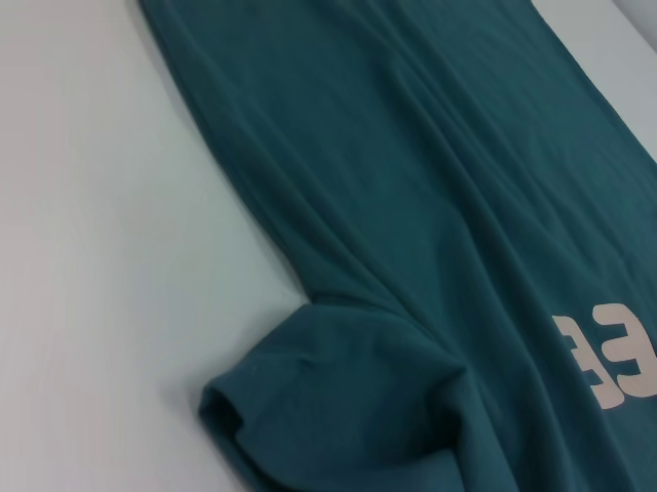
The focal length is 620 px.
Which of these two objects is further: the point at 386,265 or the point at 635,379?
the point at 635,379

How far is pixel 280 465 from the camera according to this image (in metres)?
0.20

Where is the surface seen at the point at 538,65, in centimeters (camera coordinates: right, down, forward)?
(20.3, -17.4, 59.2)

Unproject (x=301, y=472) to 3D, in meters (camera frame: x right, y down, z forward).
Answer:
(-0.007, 0.073, 0.207)

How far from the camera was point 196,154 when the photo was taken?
27.4 cm

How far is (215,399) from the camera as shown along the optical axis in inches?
8.12

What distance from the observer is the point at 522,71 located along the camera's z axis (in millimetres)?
557

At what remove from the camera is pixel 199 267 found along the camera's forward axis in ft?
0.78

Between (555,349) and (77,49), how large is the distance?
268mm

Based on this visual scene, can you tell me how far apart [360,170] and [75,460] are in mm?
207

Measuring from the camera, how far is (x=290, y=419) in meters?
0.22

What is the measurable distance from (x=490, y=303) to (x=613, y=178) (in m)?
0.27

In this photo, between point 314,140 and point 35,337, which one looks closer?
point 35,337

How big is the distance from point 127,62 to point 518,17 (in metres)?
0.49

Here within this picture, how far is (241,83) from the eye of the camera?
32.3 cm

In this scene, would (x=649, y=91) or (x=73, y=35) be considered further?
(x=649, y=91)

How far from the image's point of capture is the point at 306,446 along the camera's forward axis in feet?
0.70

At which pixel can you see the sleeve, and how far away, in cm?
(329, 411), 22.4 cm
